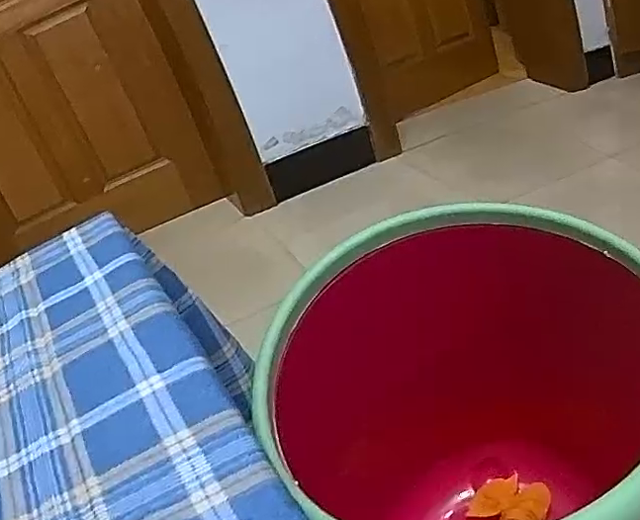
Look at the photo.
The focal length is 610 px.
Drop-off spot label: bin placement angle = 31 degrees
- Do you think the red bin at pixel (x=483, y=401) or the spot at (x=325, y=133) is closer to the camera?
- It looks like the red bin at pixel (x=483, y=401) is nearer.
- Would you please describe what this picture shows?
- A round bin with a red inside and a green rim holds something orange, next to a surface covered with a blue plaid cloth, with wooden doors and a tiled floor behind.
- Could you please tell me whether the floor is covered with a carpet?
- No, the floor is tiled.
- distance from camera to the spot at (x=499, y=33)? Roughly is fine.
- I'd say 2.5 m.
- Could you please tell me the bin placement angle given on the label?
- The bin placement angle is 31 degrees.
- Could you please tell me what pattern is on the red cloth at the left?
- The cloth is blue, with plaid.
- depth of the spot at (x=247, y=11)
Roughly is fine.
- It's 1.6 m away.
